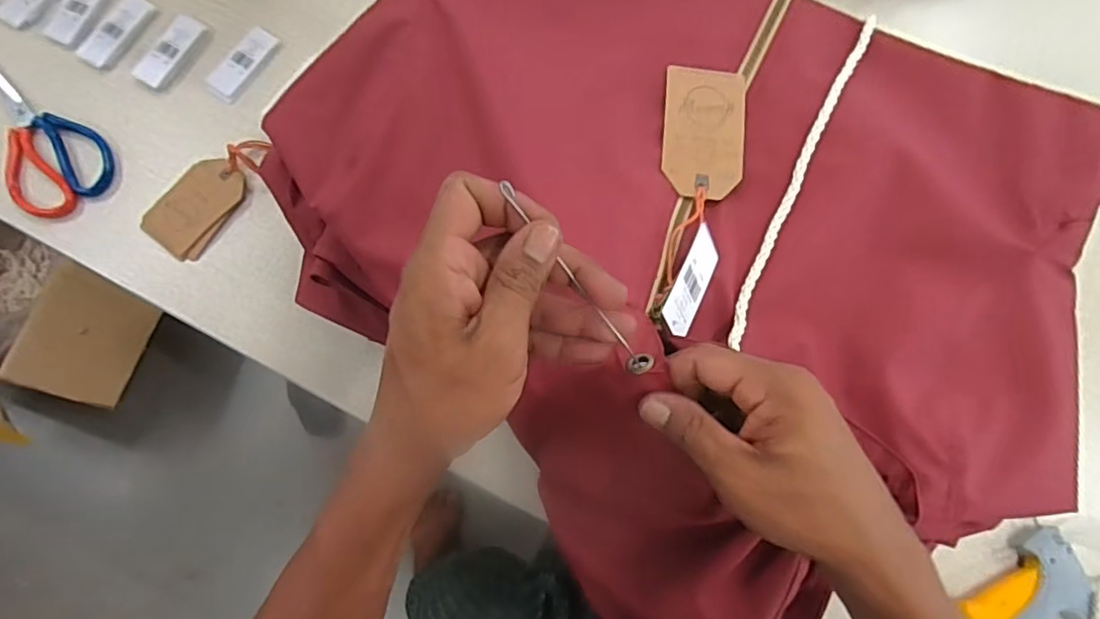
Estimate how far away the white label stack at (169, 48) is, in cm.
59.6
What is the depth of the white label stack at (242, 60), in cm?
59.6
